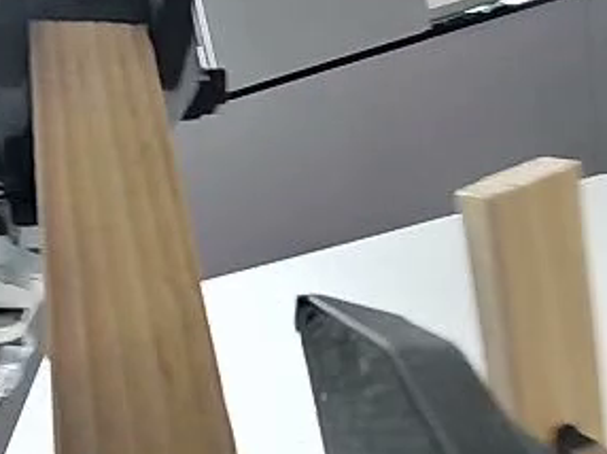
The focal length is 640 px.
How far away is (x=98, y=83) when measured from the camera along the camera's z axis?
160 mm

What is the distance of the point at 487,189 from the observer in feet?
0.814

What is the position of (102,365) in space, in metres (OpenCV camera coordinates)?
(-0.034, 0.024, 0.105)

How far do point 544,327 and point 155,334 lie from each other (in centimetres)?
17.4

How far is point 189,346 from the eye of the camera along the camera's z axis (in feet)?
0.368

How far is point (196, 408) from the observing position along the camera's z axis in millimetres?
104

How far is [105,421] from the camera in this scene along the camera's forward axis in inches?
3.86

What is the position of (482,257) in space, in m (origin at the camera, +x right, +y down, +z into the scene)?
(0.062, 0.012, 0.249)

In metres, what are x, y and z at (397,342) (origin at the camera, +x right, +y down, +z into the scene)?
(0.010, 0.013, 0.077)

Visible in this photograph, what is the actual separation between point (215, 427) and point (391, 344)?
0.040 m

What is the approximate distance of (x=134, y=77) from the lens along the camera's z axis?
16.4cm

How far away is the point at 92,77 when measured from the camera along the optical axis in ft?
0.528

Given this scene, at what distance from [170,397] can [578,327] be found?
0.187 m

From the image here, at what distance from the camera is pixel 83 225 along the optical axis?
0.413ft

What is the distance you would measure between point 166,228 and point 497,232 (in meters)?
0.145

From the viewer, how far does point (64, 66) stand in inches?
6.38
